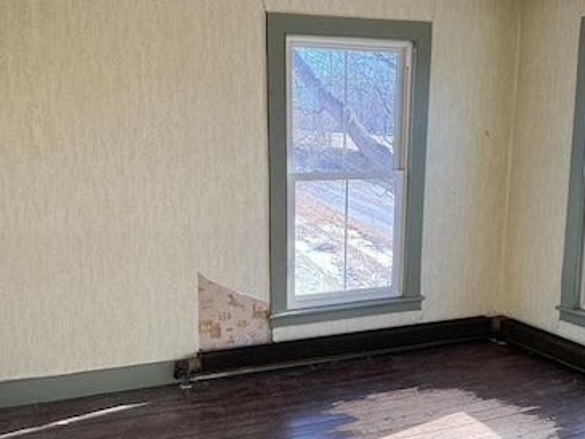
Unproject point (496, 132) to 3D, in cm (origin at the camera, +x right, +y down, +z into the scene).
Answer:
(138, -59, 498)

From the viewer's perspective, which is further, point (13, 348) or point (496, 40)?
point (496, 40)

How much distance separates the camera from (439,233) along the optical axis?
16.0 feet

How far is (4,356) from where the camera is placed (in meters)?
3.90

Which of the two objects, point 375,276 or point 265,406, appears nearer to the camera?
point 265,406

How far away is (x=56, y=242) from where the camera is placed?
3.93m

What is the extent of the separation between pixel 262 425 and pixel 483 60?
2.79 m

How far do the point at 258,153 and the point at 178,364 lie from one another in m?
1.31

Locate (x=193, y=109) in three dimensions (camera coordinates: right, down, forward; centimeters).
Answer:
(-54, -60, 414)

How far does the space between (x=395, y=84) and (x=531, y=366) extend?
77.6 inches

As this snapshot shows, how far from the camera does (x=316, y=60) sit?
443cm

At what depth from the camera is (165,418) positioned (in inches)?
147

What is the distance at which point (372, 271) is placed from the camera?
4.76m

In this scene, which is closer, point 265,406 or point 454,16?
point 265,406

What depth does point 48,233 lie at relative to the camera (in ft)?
12.9

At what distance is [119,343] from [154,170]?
98 centimetres

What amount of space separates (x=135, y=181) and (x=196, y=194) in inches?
13.6

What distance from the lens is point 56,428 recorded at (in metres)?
3.62

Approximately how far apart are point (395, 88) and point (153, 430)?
2.53m

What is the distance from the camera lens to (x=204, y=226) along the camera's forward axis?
423cm

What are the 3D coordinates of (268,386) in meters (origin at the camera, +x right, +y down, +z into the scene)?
(-0.14, 0.96, 4.18)
